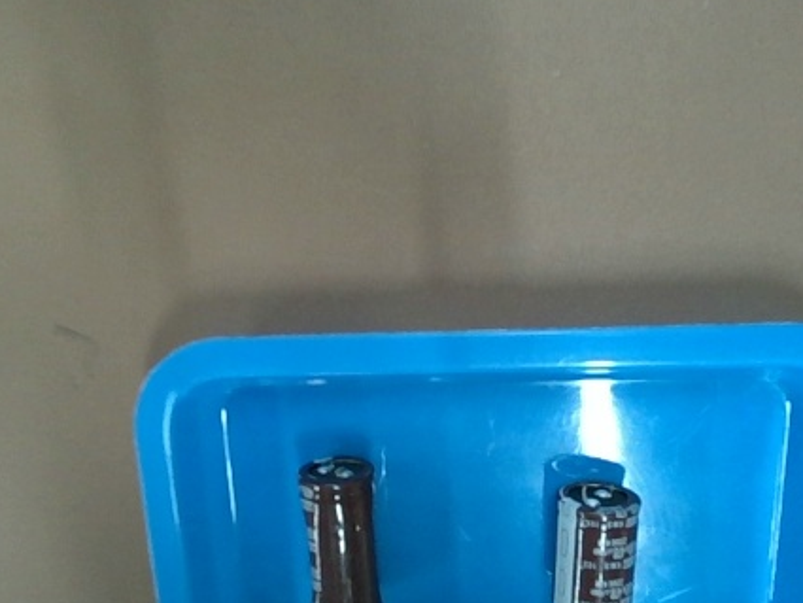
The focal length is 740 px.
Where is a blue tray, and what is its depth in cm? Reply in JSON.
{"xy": [754, 433], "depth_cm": 27.2}
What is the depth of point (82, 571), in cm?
32.5
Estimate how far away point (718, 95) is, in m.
0.25
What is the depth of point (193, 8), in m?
0.26
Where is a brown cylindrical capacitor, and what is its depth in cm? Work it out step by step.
Location: (333, 484)
Opposite edges: (308, 545), (372, 541)
Size in pixels = sqrt((372 - 308)^2 + (545 - 541)^2) = 64 px
Actual size: about 2.4 cm
Depth = focal length * actual size / size in pixels = 740 * 2.4 / 64 = 27.8 cm
